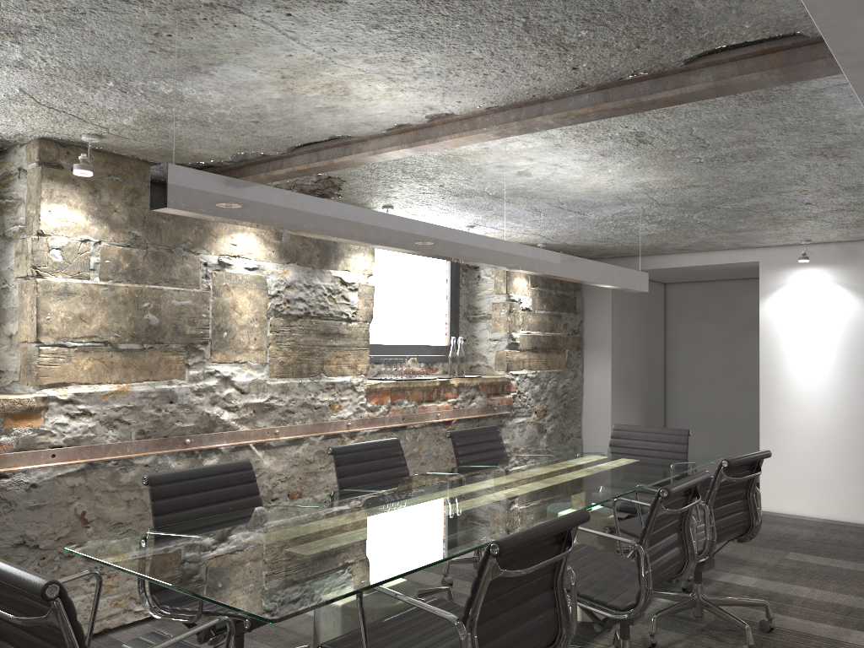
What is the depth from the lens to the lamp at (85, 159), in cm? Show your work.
Edges: (91, 134), (81, 176)
Real span across the line of sight ≈ 18.2 cm
Span in the image = √((91 - 81)² + (176 - 134)²) = 43 px
Focal length ≈ 750 px
Depth = focal length × real span / span in the image = 750 × 18.2 / 43 = 317.4 cm
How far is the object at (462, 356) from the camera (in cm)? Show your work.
Edges: (461, 336), (461, 377)
Real span across the line of sight ≈ 30.7 cm
Span in the image = 377 - 336 = 41 px
Depth = focal length × real span / span in the image = 750 × 30.7 / 41 = 561.6 cm
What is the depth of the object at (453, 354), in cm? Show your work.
Edges: (452, 336), (452, 377)
Real span across the line of sight ≈ 30.0 cm
Span in the image = 377 - 336 = 41 px
Depth = focal length × real span / span in the image = 750 × 30.0 / 41 = 548.8 cm
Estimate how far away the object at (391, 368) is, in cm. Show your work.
Edges: (378, 373), (407, 373)
Real span across the line of sight ≈ 19.7 cm
Span in the image = 407 - 378 = 29 px
Depth = focal length × real span / span in the image = 750 × 19.7 / 29 = 509.5 cm
